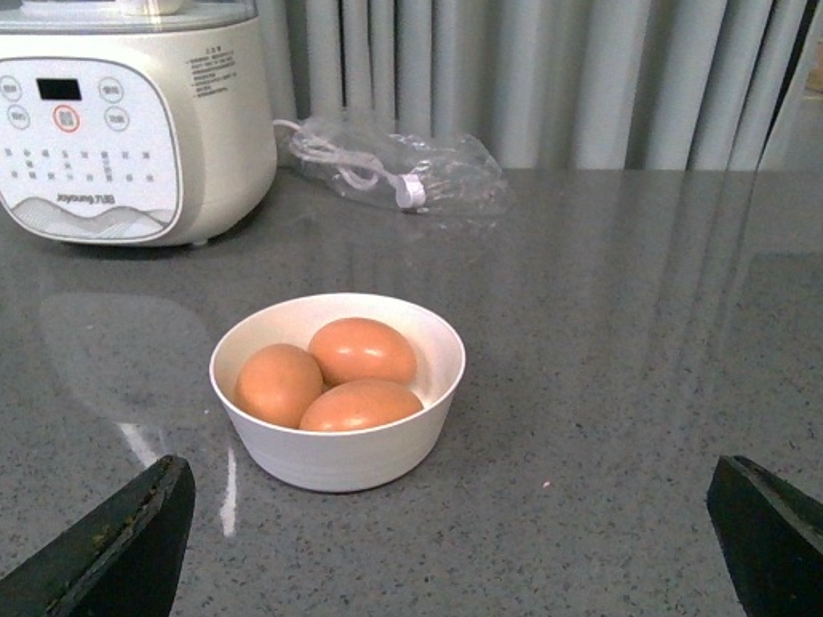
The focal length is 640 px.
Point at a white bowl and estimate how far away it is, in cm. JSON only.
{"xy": [334, 462], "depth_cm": 26.4}
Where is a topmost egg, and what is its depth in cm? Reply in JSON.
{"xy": [352, 347], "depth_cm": 31.9}
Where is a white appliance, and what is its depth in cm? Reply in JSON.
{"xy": [119, 98], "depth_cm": 42.9}
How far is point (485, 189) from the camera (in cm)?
59.2
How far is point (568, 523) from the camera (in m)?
0.271
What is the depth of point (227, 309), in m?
0.439
